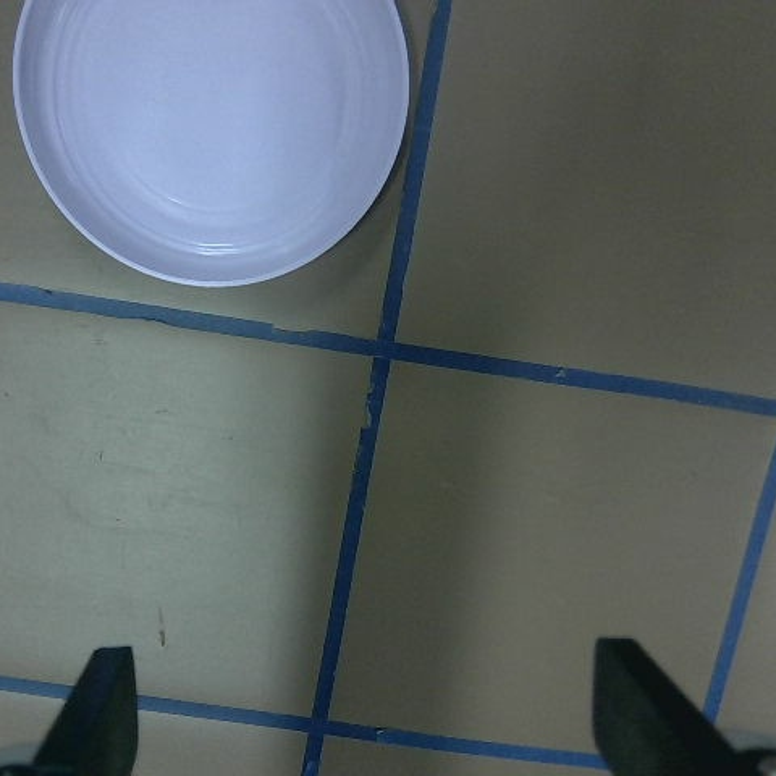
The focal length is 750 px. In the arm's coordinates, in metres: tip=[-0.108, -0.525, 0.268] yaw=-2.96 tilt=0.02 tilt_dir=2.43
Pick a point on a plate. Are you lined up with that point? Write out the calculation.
Plate: at (212, 138)
Going straight down, the gripper lands at: (321, 429)
Offset right in the picture ≈ -0.057 m
Offset up in the picture ≈ 0.162 m
Picture right, in the arm's axes = (cos(yaw), sin(yaw)) = (cos(-2.96), sin(-2.96)) = (-0.984, -0.181)
Picture up, in the arm's axes = (-sin(yaw), cos(yaw)) = (0.181, -0.984)
Move = offset right × picture right + offset up × picture up = -0.057 × (-0.984, -0.181) + 0.162 × (0.181, -0.984) = (0.085, -0.149) m
Goal = tip + move = (-0.108, -0.525) + (0.085, -0.149) = (-0.023, -0.674) m
Length of the move = √(0.085² + (-0.149)²) = 0.172 m
Lined up (within 0.02 m)? 0.172 ≥ 0.02, so no
